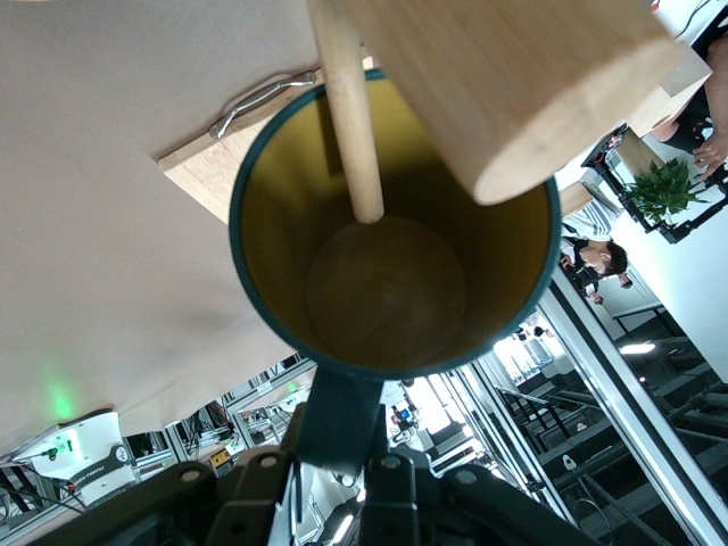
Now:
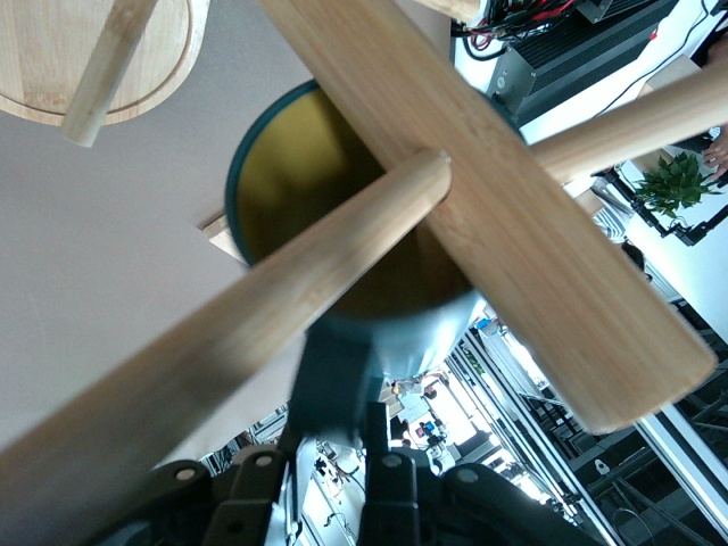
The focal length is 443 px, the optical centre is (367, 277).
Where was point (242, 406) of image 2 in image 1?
[213, 372]
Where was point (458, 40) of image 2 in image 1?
out of view
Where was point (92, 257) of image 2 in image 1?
[28, 175]
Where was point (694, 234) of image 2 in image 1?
[678, 232]
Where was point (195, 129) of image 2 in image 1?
[143, 32]
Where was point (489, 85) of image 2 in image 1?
hidden
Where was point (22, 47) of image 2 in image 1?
out of view
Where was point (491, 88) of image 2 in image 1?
hidden
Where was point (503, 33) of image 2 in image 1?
out of view
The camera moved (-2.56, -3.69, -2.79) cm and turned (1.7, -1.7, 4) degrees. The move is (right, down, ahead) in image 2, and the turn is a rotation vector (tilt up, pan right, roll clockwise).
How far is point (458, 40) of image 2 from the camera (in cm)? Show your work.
Same point in image 1: out of view, so can't triangulate
Estimated depth ≈ 47.6 cm
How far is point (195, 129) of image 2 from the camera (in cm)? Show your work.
Same point in image 1: (143, 32)
Lens distortion: small
Corrected for the turn = (143, 32) rotated by (-1.7, 1.7, -4) degrees = (147, 67)
Parallax in y = 67 - 129 = -62 px
Pixels from centre = 67 - 277 = -210 px
Depth = (focal length · move down - pixels from centre · move ahead) / parallax = (443 · (-3.69) - (-210) · (-2.79)) / (-62) = (-1634.67 - 585.9) / (-62) = -2220.57 / (-62) = 35.8 cm
